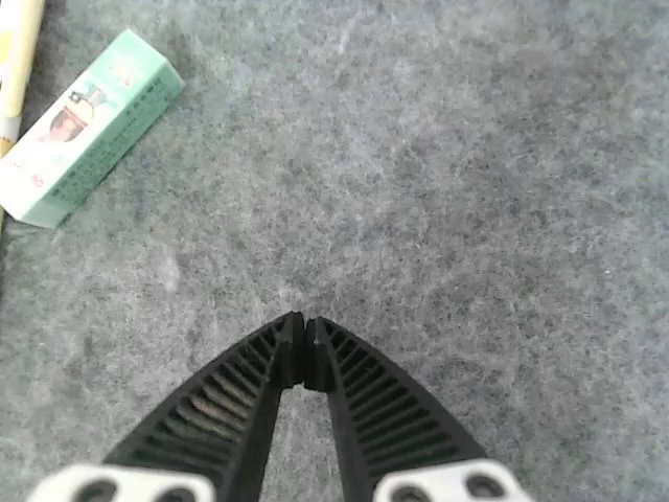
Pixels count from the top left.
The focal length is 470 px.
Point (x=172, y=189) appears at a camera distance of 0.141 meters.
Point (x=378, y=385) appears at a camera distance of 0.098 meters.
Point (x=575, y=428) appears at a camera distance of 0.135 meters.
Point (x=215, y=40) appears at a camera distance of 0.147 meters.
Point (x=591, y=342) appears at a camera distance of 0.138 meters.
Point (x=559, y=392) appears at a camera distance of 0.136 meters.
